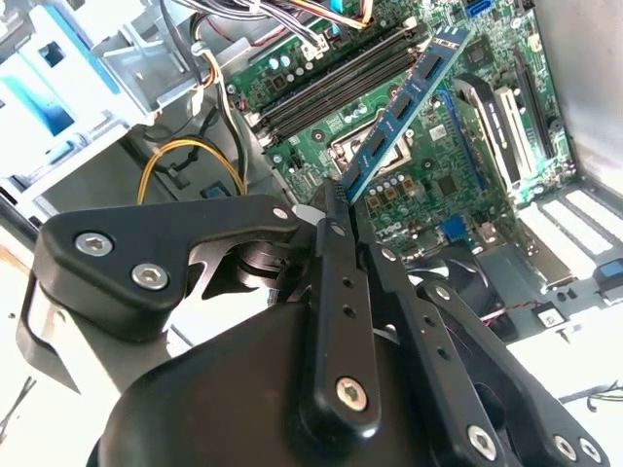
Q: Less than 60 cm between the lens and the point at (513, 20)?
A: Yes
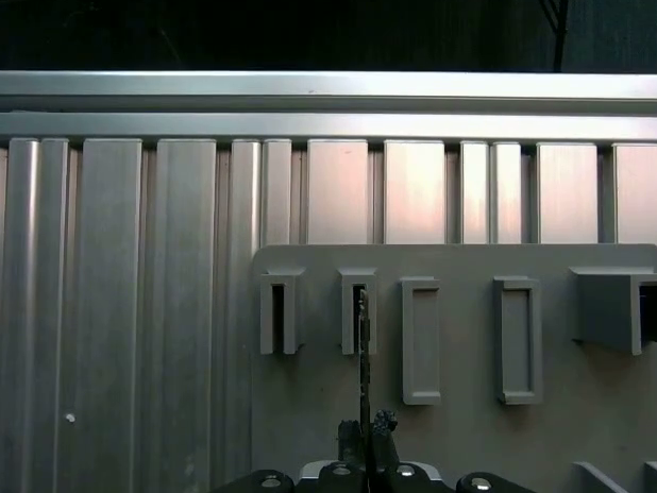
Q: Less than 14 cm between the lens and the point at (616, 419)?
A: No
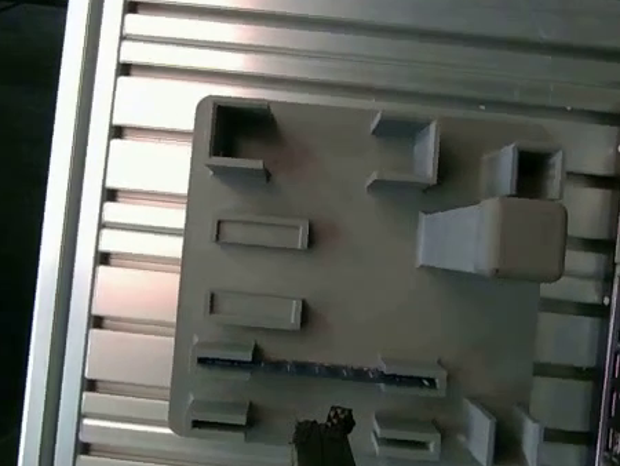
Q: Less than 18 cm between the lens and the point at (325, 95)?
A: No
